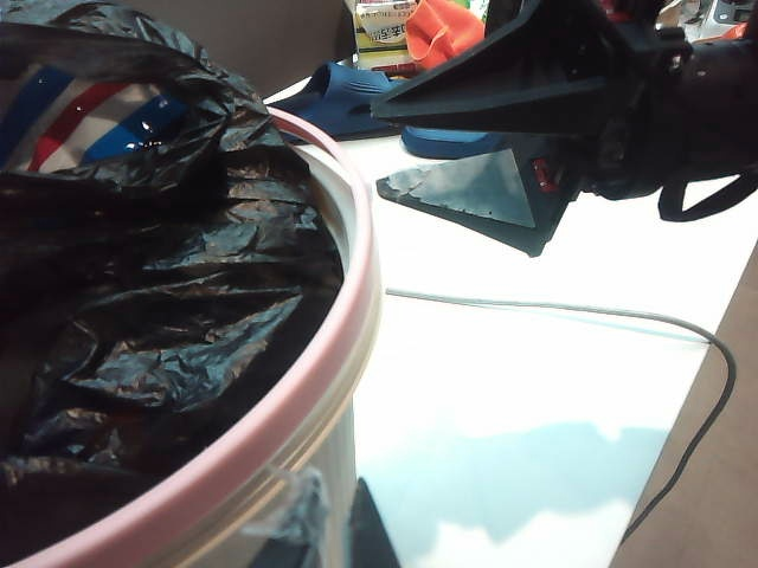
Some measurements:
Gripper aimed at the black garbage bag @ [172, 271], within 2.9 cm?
No
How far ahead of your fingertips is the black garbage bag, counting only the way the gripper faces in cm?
9.6 cm
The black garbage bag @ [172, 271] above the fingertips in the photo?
Yes
